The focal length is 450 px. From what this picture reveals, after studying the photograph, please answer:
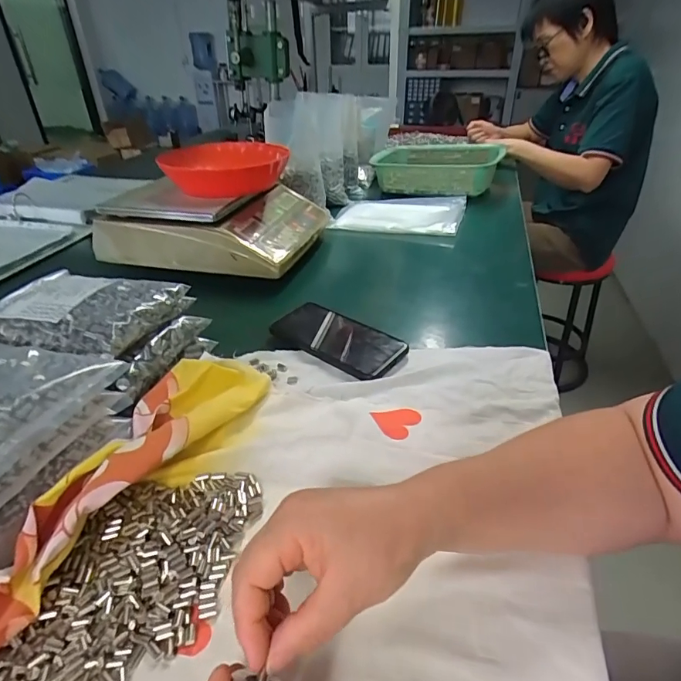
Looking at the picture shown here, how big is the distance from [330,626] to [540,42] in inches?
52.91

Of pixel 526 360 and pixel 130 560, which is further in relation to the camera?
pixel 526 360

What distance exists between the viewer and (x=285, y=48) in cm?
134.1

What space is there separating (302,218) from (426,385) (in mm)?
441

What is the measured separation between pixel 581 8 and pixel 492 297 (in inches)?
34.84

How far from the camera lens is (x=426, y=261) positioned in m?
0.767

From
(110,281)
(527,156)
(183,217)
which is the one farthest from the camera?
(527,156)

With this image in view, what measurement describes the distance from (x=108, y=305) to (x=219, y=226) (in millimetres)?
252

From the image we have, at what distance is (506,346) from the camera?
51.6 centimetres

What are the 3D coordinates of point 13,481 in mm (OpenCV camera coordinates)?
(-224, 97, 307)

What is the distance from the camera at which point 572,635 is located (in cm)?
26.6

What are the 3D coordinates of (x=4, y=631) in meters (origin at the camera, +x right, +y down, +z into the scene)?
(-0.194, 0.169, 0.258)

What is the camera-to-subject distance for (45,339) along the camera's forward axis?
0.398 metres

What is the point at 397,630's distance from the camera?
27.2 centimetres

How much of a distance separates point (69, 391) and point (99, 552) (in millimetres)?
119

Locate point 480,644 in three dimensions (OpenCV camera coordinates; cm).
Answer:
(8.3, 18.0, 26.5)

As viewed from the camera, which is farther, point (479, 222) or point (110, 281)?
point (479, 222)

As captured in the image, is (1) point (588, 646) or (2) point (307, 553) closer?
(2) point (307, 553)

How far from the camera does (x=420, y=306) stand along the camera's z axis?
1.988 ft

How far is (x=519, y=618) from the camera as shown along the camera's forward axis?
0.275 meters

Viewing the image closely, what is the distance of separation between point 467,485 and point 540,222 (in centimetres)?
125.0

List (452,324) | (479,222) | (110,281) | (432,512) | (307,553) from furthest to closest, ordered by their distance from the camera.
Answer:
(479,222) → (452,324) → (110,281) → (432,512) → (307,553)

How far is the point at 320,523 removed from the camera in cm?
22.6
